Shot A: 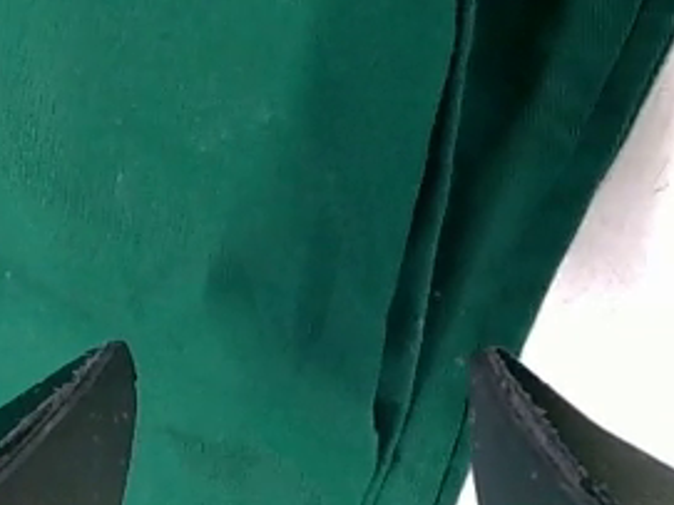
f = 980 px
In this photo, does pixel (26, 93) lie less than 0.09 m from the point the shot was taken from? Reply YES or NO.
NO
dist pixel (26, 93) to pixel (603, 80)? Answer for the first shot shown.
0.109 m
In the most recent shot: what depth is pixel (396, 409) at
0.192 m
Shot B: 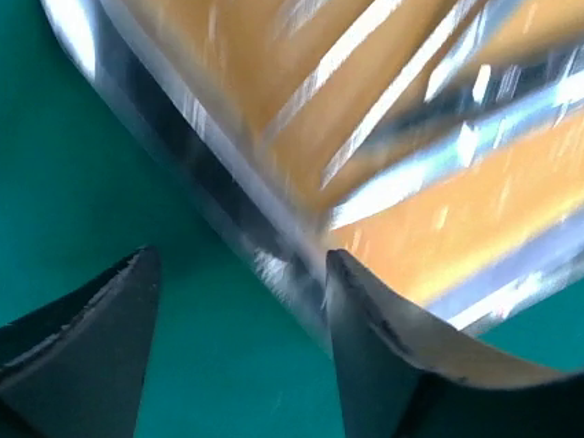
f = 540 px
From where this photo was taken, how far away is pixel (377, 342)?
0.087 m
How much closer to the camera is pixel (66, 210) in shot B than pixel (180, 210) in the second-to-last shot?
0.052 m
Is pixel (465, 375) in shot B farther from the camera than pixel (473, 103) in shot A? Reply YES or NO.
NO
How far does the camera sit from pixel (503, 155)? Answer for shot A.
0.166 m
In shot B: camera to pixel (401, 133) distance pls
0.155 m
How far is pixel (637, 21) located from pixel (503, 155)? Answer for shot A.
0.030 m
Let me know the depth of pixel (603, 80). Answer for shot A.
0.157 m
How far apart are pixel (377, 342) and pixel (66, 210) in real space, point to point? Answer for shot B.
0.091 m
